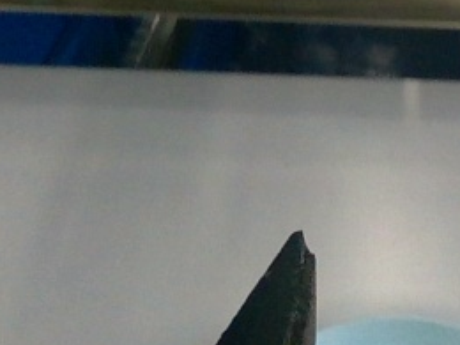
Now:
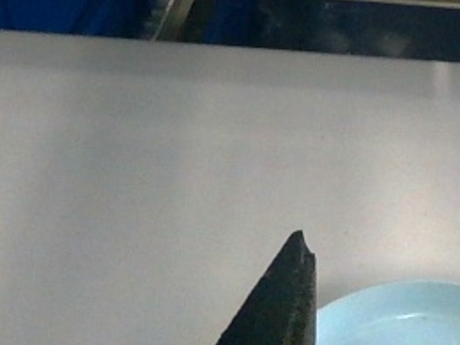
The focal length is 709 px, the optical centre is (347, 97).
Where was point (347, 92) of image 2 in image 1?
[314, 117]
